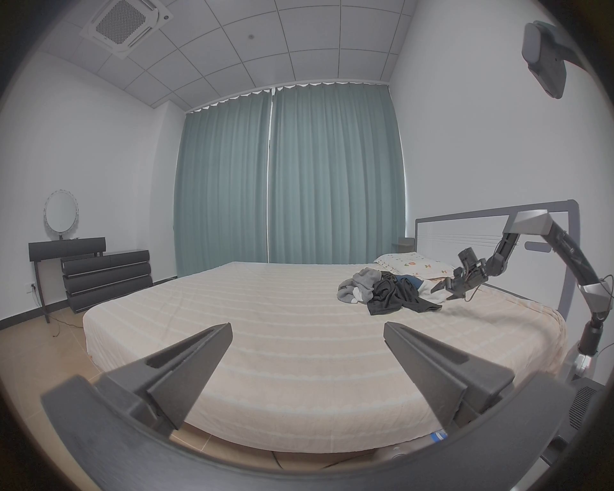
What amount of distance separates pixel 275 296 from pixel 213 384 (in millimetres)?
530

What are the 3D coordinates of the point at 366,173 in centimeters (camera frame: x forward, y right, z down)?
(184.6, 72.7, -87.0)

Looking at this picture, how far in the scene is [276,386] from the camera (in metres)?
0.28

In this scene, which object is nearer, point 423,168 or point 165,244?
point 423,168

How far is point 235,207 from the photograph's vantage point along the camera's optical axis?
6.746 ft

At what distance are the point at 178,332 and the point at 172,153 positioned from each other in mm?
2914

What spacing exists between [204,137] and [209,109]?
57.7cm

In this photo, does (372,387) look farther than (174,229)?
No

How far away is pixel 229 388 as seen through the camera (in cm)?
25.9

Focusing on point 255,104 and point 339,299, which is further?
point 255,104

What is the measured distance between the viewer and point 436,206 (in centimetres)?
120.1

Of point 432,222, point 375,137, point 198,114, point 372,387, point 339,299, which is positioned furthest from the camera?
point 198,114

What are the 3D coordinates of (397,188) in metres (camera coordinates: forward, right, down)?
(1.816, 1.125, -0.693)

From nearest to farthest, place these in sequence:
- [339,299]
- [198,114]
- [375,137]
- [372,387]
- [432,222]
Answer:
[372,387] → [339,299] → [432,222] → [375,137] → [198,114]

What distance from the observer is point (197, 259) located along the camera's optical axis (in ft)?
7.21

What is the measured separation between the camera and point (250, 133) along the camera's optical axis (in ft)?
6.42

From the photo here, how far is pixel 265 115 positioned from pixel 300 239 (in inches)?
71.44

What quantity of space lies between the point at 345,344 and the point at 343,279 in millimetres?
667

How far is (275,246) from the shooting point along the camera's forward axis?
203.7cm

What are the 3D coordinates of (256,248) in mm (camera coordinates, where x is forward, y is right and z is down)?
(2065, -623, 46)

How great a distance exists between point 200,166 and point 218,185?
509mm

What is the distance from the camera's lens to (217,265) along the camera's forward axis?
85.13 inches

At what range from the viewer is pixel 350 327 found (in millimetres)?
506
